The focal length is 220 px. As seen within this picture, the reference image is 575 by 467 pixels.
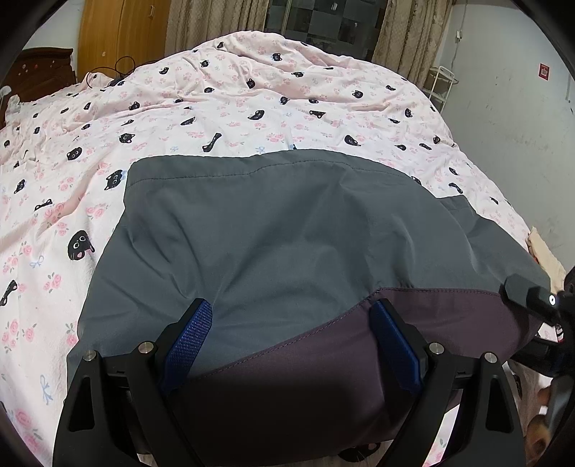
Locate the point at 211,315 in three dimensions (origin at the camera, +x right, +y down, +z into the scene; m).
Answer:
(-0.039, 0.037, 0.104)

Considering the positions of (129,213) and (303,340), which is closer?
(303,340)

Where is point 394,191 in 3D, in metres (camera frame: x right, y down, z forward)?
(0.070, -0.034, 0.131)

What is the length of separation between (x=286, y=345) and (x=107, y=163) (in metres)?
0.303

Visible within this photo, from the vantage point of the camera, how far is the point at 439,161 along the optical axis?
374mm

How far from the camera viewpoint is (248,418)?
2.85 inches

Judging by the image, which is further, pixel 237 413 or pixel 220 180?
pixel 220 180

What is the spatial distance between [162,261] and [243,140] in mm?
207

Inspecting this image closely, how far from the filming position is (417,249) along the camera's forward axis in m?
0.114

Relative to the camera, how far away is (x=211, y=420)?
68 millimetres

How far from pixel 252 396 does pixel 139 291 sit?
0.083 meters

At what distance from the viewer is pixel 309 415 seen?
76 millimetres

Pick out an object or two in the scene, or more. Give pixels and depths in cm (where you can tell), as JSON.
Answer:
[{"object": "pink sheet", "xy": [54, 223]}, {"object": "black cable", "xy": [120, 66]}, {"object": "grey garment", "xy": [287, 230], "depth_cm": 12.2}, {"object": "bed", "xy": [251, 107], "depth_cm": 38.7}]

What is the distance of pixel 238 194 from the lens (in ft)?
0.409

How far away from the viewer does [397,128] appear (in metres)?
0.444

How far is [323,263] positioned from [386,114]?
57.4cm

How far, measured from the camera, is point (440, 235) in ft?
0.390

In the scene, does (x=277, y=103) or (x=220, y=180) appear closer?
(x=220, y=180)
